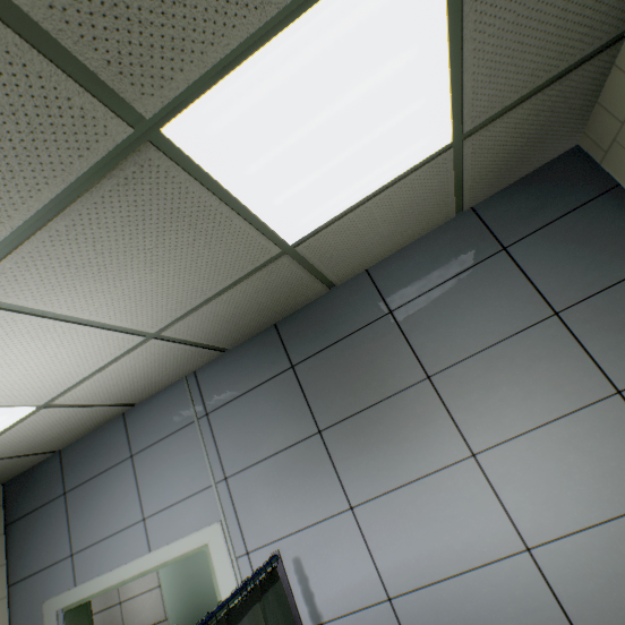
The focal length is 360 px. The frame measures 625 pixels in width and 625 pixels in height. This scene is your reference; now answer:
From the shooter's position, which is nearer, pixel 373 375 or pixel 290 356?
pixel 373 375

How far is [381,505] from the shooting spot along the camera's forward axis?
2.29 metres

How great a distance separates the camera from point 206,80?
1018mm

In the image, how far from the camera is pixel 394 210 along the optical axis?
6.79 feet

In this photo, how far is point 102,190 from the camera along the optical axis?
118cm

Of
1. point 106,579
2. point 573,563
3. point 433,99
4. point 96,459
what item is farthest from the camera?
point 96,459

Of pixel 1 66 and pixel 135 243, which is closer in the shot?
pixel 1 66

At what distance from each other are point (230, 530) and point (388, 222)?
2.35 m

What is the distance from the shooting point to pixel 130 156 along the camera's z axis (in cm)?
112

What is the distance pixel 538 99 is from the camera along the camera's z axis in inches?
67.5

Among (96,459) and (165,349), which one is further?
(96,459)

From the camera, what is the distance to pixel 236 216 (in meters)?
1.57

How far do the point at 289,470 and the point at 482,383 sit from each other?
54.6 inches

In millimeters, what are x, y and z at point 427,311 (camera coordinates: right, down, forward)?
(756, -11, 2417)

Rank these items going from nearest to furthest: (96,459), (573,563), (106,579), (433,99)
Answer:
(433,99), (573,563), (106,579), (96,459)

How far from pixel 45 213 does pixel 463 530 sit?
2.50 metres

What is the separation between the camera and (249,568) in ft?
8.22

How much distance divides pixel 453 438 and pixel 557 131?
6.14 ft

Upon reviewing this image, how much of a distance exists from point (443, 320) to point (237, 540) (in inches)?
80.8

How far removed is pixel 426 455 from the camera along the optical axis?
2.25 metres

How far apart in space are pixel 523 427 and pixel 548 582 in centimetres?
73

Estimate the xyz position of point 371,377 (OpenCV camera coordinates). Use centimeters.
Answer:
(40, 43, 246)

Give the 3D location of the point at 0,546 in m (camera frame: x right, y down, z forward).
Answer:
(-2.85, 2.12, 3.35)
